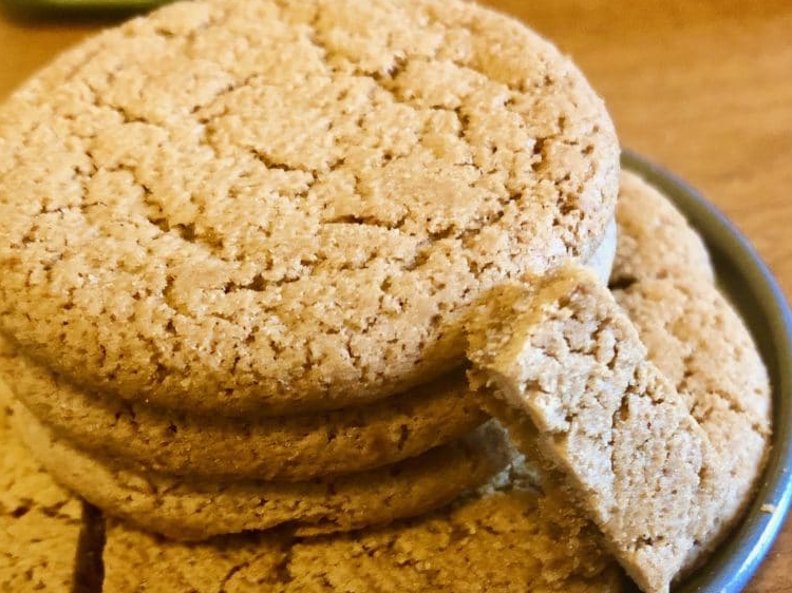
Looking at the picture, what's the actual width of the broken cookie piece located at (603, 421)? [mm]
17 millimetres

Please give distance of the broken cookie piece located at (603, 421) from the round cookie located at (279, 194). [mm]
49 millimetres

Distance of the broken cookie piece located at (603, 421) from the lens? [mm]
161 millimetres

